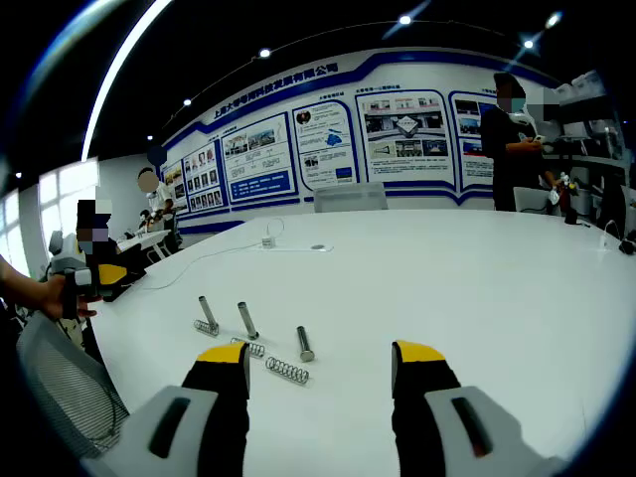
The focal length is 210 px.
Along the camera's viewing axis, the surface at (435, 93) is 149.2 centimeters out.
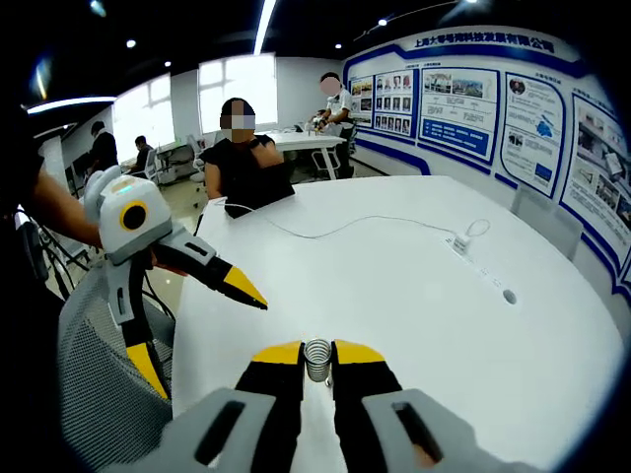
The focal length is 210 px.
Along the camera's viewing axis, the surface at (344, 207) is 58.4 centimeters out.
